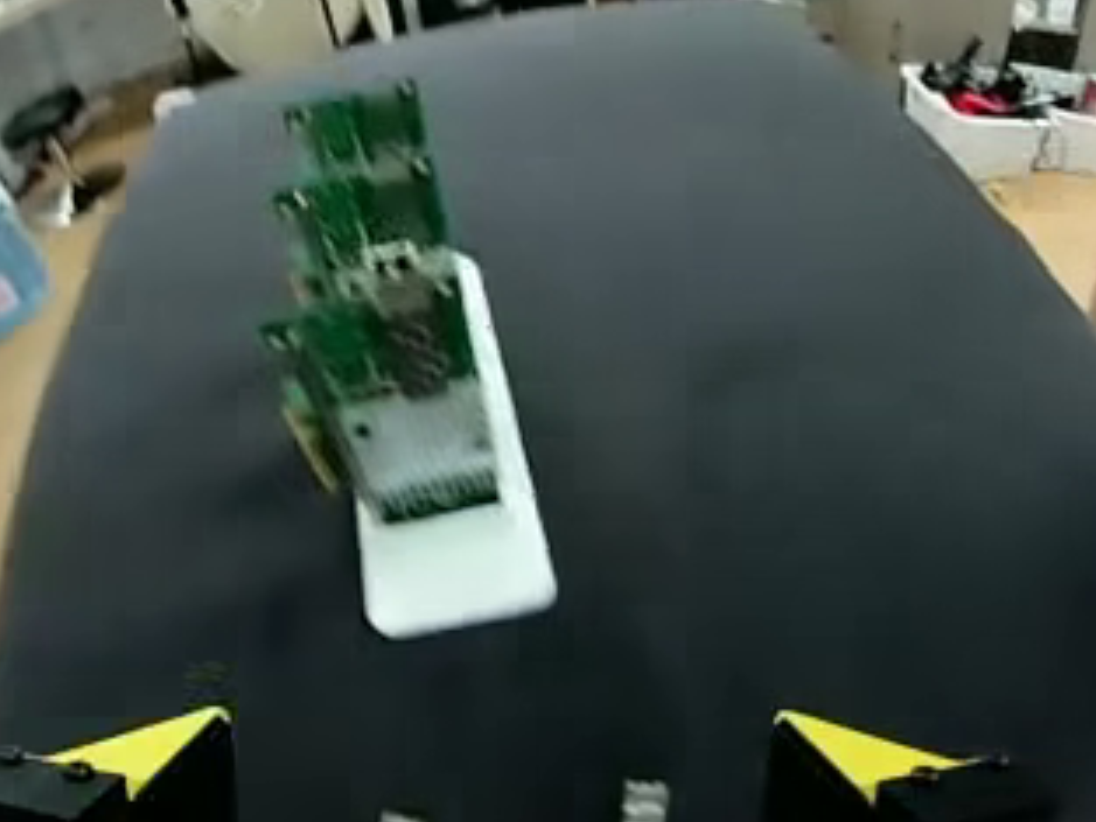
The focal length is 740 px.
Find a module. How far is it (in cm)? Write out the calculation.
Location: (379, 365)
Endpoints: (264, 332), (459, 292)
Apparent size = sqrt((459 - 264)^2 + (332 - 292)^2) = 199 px
Physical size: about 6.1 cm
Depth = focal length * physical size / apparent size = 740 * 6.1 / 199 = 22.7 cm
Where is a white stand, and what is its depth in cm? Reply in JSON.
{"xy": [467, 568], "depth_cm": 31.9}
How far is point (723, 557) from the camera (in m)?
0.31
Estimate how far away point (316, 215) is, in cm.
26.8
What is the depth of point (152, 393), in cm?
41.7
